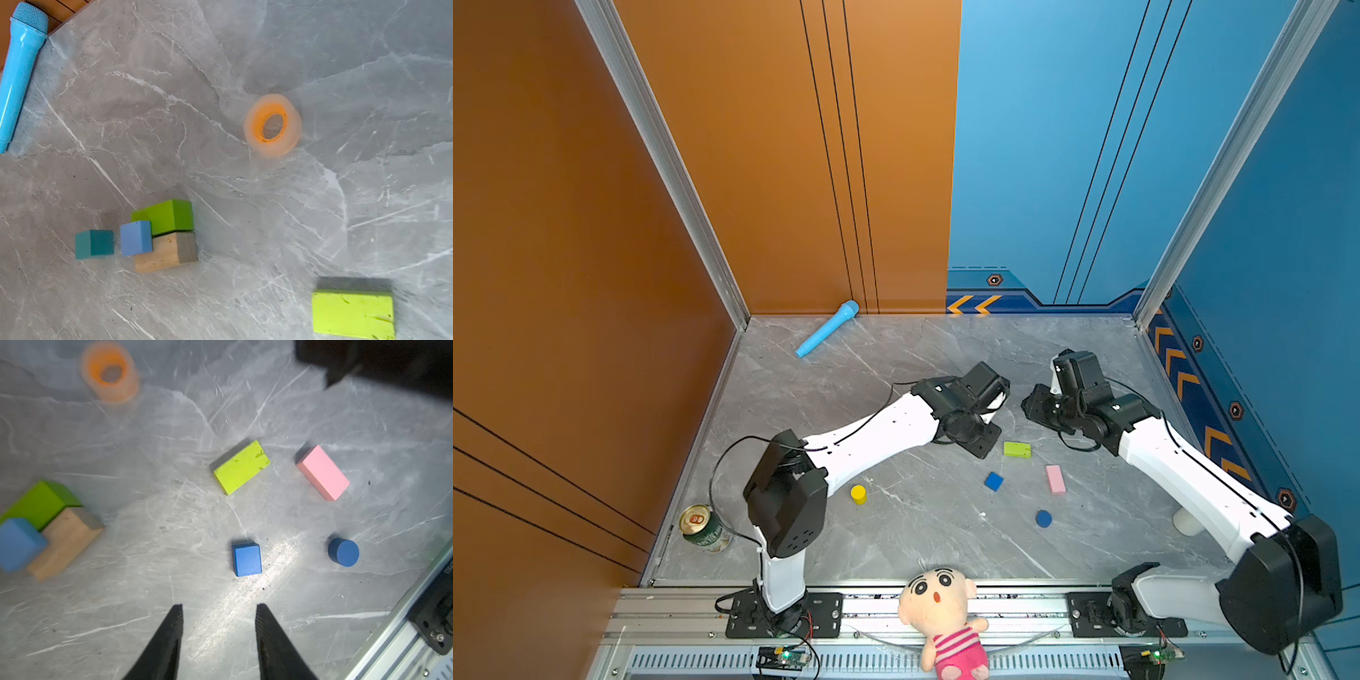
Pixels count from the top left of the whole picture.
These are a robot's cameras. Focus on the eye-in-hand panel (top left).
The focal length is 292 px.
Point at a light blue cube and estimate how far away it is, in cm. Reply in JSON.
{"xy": [135, 238], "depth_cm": 29.0}
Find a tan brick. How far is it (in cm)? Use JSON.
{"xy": [164, 253], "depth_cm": 29.1}
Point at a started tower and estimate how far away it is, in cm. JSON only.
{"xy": [169, 226], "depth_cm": 29.1}
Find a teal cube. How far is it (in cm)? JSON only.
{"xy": [94, 243], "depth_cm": 34.7}
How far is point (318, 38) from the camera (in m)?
0.272
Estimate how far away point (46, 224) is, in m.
0.440
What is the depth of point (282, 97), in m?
0.262
